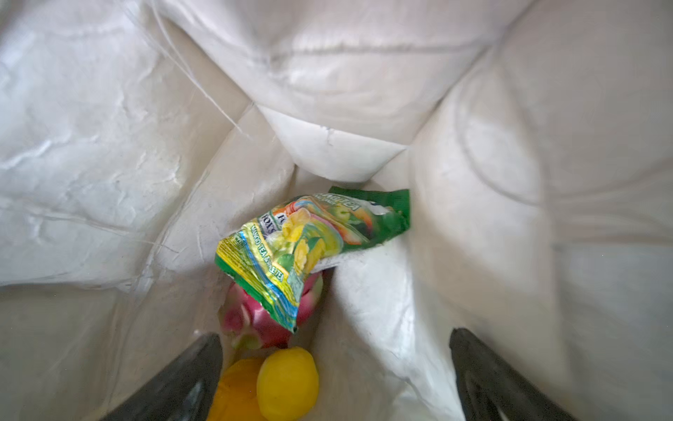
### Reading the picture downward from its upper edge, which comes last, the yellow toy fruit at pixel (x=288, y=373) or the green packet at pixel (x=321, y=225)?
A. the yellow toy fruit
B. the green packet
A.

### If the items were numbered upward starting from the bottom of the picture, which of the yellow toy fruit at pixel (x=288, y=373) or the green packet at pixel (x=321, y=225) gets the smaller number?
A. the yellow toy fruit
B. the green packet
A.

